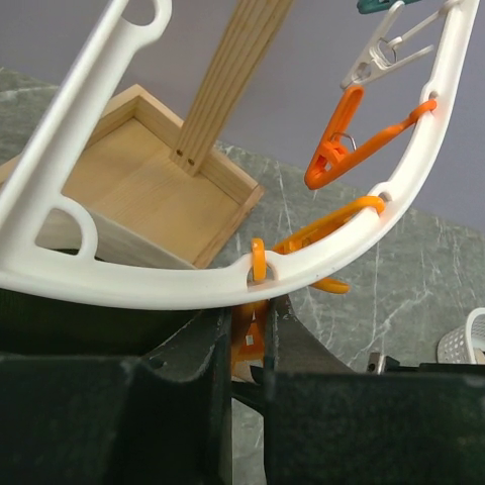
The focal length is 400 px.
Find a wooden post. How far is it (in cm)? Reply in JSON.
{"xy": [258, 19], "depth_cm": 38.8}
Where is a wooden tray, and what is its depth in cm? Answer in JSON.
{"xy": [125, 177], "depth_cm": 53.1}
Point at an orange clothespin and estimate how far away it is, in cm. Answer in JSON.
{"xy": [320, 227], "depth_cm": 15.4}
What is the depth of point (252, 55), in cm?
41.8
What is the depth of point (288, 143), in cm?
67.2
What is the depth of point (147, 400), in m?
0.036
